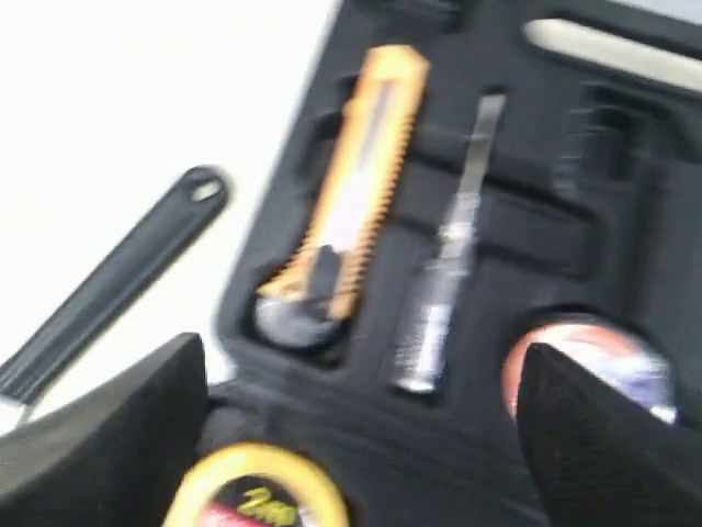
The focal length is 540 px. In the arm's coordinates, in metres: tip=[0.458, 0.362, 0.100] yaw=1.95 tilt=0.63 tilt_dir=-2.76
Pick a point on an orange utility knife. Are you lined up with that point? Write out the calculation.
Orange utility knife: pixel (351, 187)
Spot straight below the gripper: (349, 392)
Gap right in the picture ≈ 0.000 m
Gap up in the picture ≈ 0.085 m
Picture right, in the arm's axes = (cos(yaw), sin(yaw)) = (cos(1.95), sin(1.95)) = (-0.370, 0.929)
Picture up, in the arm's axes = (-sin(yaw), cos(yaw)) = (-0.929, -0.370)
Move = gap right × picture right + gap up × picture up = 0.000 × (-0.370, 0.929) + 0.085 × (-0.929, -0.370) = (-0.079, -0.031) m
Target = tip + move = (0.458, 0.362) + (-0.079, -0.031) = (0.379, 0.331) m
Distance to move = √((-0.079)² + (-0.031)²) = 0.085 m
Lined up (within 0.02 m)? 0.085 ≥ 0.02, so no
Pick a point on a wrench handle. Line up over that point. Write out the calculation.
Wrench handle: pixel (121, 280)
Spot straight below the gripper: (349, 392)
Gap right in the picture ≈ -0.098 m
Gap up in the picture ≈ 0.045 m
Picture right, in the arm's axes = (cos(yaw), sin(yaw)) = (cos(1.95), sin(1.95)) = (-0.370, 0.929)
Picture up, in the arm's axes = (-sin(yaw), cos(yaw)) = (-0.929, -0.370)
Move = gap right × picture right + gap up × picture up = -0.098 × (-0.370, 0.929) + 0.045 × (-0.929, -0.370) = (-0.006, -0.108) m
Target = tip + move = (0.458, 0.362) + (-0.006, -0.108) = (0.452, 0.254) m
Distance to move = √((-0.006)² + (-0.108)²) = 0.108 m
Already lined up (within 0.02 m)? 0.108 ≥ 0.02, so no
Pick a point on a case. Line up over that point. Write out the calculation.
Case: pixel (614, 198)
Spot straight below the gripper: (349, 392)
Gap right in the picture ≈ 0.114 m
Gap up in the picture ≈ 0.084 m
Picture right, in the arm's axes = (cos(yaw), sin(yaw)) = (cos(1.95), sin(1.95)) = (-0.370, 0.929)
Picture up, in the arm's axes = (-sin(yaw), cos(yaw)) = (-0.929, -0.370)
Move = gap right × picture right + gap up × picture up = 0.114 × (-0.370, 0.929) + 0.084 × (-0.929, -0.370) = (-0.120, 0.075) m
Target = tip + move = (0.458, 0.362) + (-0.120, 0.075) = (0.338, 0.437) m
Distance to move = √((-0.120)² + 0.075²) = 0.142 m
Already lined up (within 0.02 m)? 0.142 ≥ 0.02, so no
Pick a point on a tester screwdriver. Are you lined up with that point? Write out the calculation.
Tester screwdriver: pixel (444, 264)
Spot straight below the gripper: (349, 392)
Gap right in the picture ≈ 0.038 m
Gap up in the picture ≈ 0.050 m
Picture right, in the arm's axes = (cos(yaw), sin(yaw)) = (cos(1.95), sin(1.95)) = (-0.370, 0.929)
Picture up, in the arm's axes = (-sin(yaw), cos(yaw)) = (-0.929, -0.370)
Move = gap right × picture right + gap up × picture up = 0.038 × (-0.370, 0.929) + 0.050 × (-0.929, -0.370) = (-0.061, 0.017) m
Target = tip + move = (0.458, 0.362) + (-0.061, 0.017) = (0.397, 0.379) m
Distance to move = √((-0.061)² + 0.017²) = 0.063 m
Lined up (within 0.02 m)? 0.063 ≥ 0.02, so no
